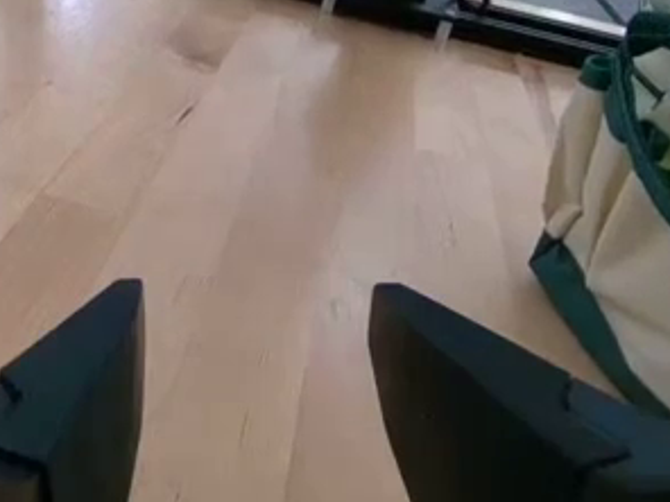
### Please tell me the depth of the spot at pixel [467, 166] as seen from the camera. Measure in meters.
Around 0.485 meters.

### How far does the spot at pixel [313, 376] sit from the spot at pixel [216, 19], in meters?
Around 0.391 meters.

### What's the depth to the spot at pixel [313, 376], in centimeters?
Around 29.5 centimeters.

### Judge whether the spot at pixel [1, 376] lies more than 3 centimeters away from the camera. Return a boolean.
True

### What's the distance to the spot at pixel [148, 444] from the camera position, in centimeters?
Around 24.6 centimeters.

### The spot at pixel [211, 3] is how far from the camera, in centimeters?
Around 61.9 centimeters.

